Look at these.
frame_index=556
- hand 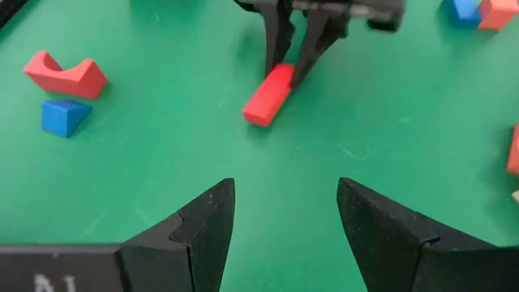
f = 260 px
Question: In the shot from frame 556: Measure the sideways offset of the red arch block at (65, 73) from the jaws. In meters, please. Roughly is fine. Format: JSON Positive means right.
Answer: {"right_m": -0.20}

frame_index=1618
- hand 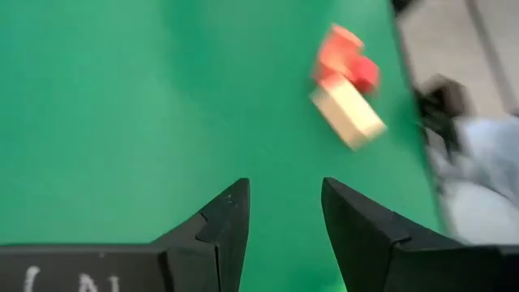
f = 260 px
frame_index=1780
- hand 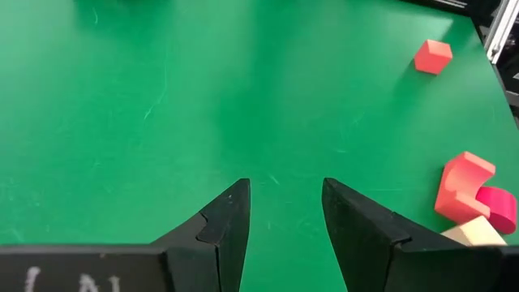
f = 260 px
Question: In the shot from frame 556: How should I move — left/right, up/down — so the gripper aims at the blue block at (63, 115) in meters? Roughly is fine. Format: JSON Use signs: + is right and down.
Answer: {"right_m": -0.20, "down_m": 0.00}

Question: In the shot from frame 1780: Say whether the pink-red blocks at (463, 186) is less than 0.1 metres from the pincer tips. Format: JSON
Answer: {"result": false}

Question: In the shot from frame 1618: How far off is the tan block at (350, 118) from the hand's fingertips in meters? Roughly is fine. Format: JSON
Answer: {"result_m": 0.17}

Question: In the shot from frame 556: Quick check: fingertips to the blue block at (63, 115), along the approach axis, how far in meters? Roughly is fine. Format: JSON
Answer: {"result_m": 0.15}

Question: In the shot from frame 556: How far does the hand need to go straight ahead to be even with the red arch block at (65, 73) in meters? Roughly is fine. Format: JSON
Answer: {"result_m": 0.17}

